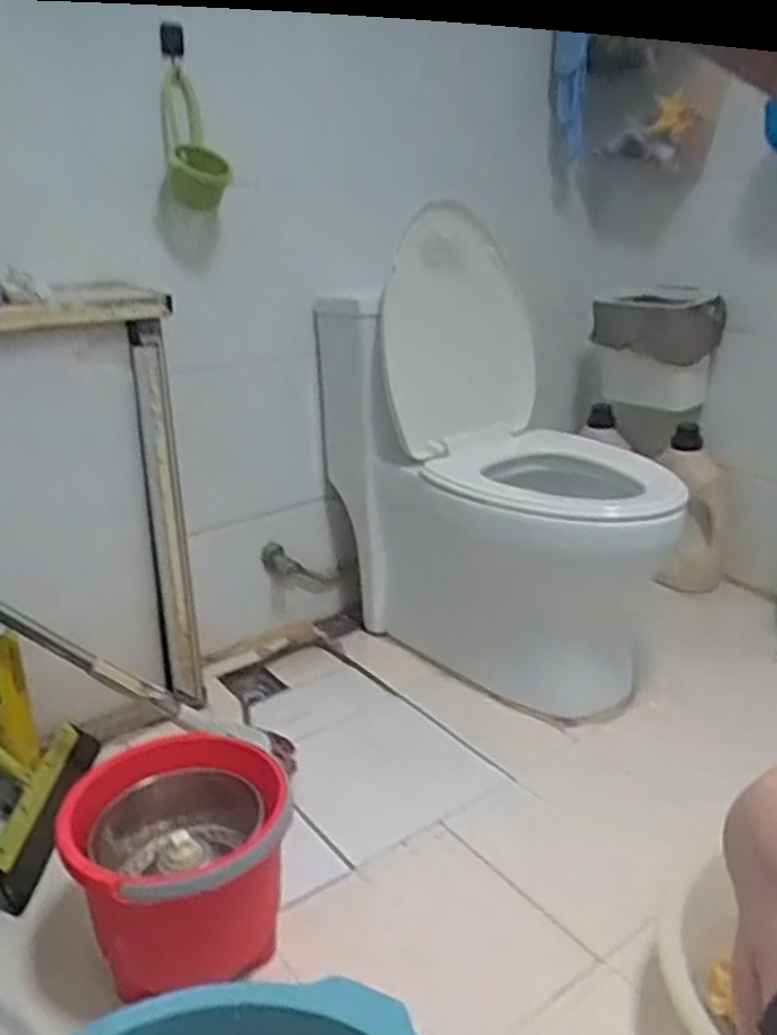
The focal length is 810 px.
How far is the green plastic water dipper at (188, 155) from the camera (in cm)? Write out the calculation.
Edges: (163, 79), (221, 200)
Actual size: about 19.8 cm
Size in pixels = sqrt((221 - 163)^2 + (200 - 79)^2) = 134 px
Distance = focal length * actual size / size in pixels = 810 * 19.8 / 134 = 119.7 cm
